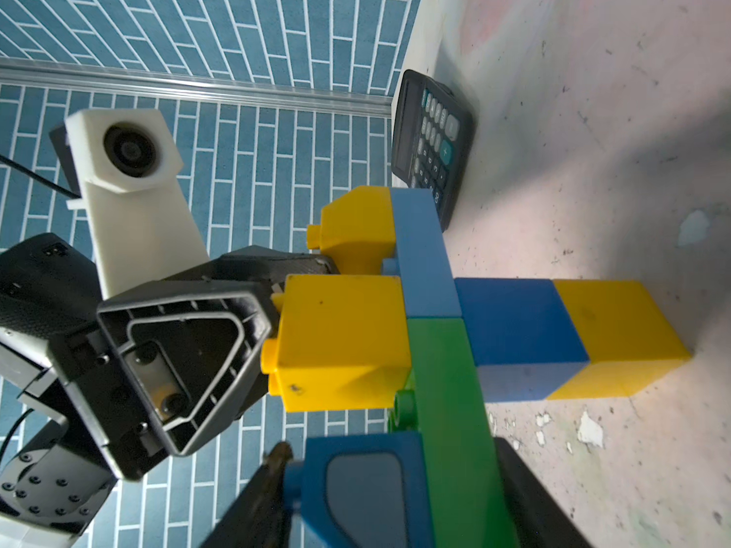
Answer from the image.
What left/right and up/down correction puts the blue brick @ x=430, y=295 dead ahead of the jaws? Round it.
Slide 0.01 metres to the right and 0.03 metres up.
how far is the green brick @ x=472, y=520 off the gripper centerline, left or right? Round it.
Should be 0.02 metres to the right.
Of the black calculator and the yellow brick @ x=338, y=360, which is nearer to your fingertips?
The yellow brick.
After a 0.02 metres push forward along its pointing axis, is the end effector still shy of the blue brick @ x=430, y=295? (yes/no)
Yes.
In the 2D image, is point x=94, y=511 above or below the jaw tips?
In the 2D image, point x=94, y=511 is below the jaw tips.
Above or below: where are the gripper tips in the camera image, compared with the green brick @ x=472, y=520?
The gripper tips appear above the green brick @ x=472, y=520 in the camera image.
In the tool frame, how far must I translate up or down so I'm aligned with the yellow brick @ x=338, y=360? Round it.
For the arm to point straight at the yellow brick @ x=338, y=360, its up/down shift in the tool frame is 0.02 metres up.
